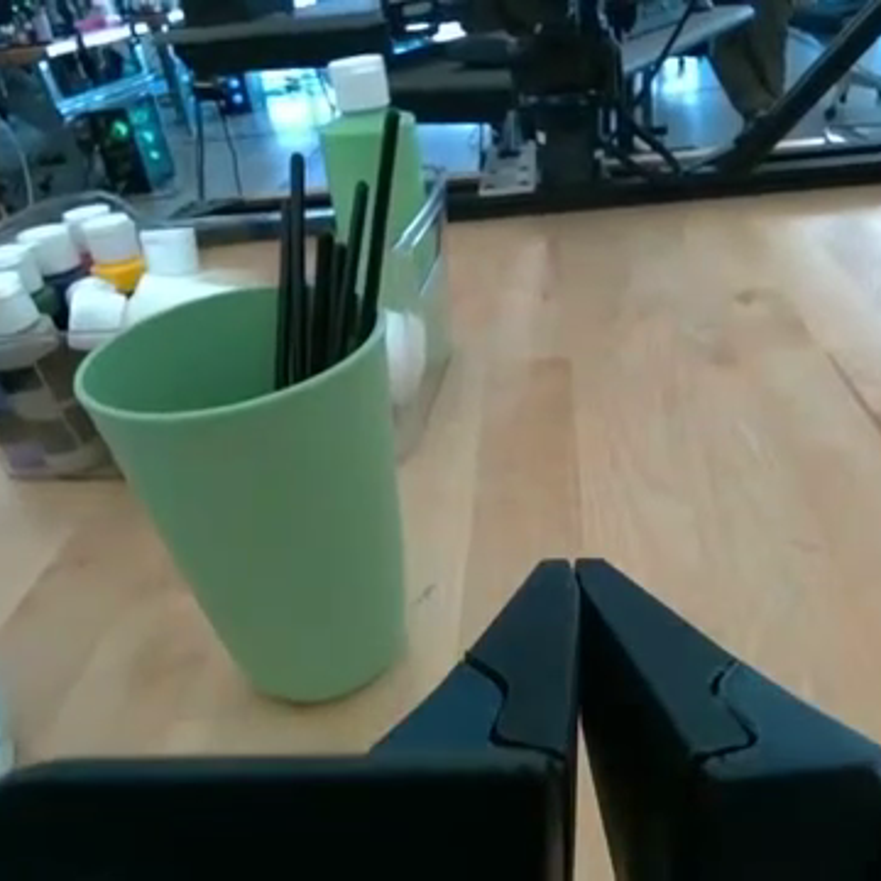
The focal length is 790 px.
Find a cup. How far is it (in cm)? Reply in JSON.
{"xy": [265, 500], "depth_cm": 21.7}
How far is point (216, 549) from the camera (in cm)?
22.9
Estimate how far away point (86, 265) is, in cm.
45.2
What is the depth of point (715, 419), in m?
0.394
